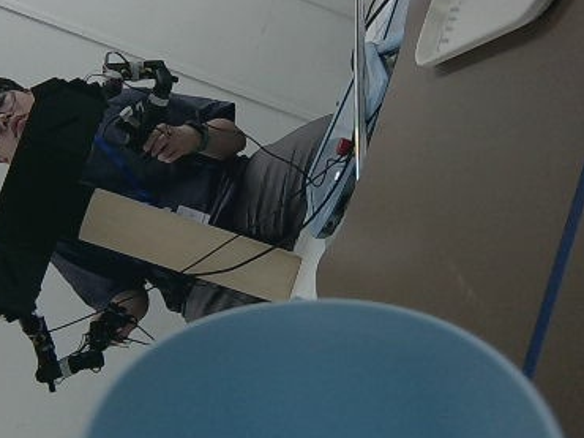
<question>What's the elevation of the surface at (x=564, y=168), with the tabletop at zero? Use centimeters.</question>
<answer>Its height is 0.0 cm.</answer>
